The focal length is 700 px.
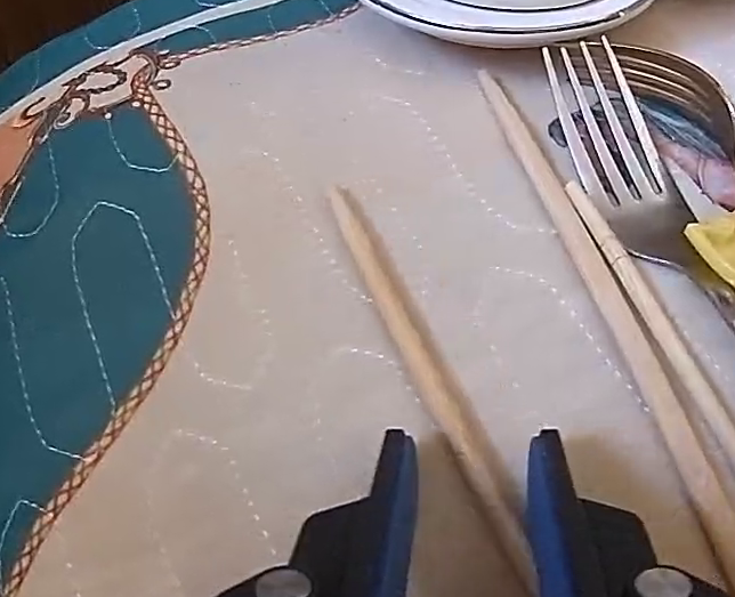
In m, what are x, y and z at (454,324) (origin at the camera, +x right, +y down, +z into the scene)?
(0.018, 0.005, 0.146)

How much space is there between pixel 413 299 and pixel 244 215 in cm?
4.7

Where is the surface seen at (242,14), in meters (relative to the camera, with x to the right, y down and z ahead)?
(-0.043, -0.092, 0.215)

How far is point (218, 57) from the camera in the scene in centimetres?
20.2

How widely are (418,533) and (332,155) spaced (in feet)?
0.317

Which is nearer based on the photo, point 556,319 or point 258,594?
point 258,594

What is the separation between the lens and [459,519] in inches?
4.82

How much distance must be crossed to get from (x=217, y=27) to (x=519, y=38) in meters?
0.099

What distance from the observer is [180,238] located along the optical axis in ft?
0.541

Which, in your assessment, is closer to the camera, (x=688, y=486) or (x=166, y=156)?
(x=688, y=486)

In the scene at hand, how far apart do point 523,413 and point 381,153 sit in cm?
7.7

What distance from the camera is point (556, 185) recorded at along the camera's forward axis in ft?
0.526

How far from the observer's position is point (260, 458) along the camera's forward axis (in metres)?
0.133

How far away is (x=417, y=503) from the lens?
125 mm

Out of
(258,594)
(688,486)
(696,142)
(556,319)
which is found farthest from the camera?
(696,142)

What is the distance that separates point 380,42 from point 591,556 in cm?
16.4

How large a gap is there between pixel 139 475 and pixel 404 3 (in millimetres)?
135

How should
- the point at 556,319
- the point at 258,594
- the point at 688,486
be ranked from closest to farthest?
the point at 258,594
the point at 688,486
the point at 556,319

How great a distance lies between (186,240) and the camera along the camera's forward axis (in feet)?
0.539

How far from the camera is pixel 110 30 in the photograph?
0.715 ft

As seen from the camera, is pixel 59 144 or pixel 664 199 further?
pixel 59 144

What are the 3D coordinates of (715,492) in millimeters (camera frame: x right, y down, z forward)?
(64, 37, 117)

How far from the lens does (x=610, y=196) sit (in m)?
0.160
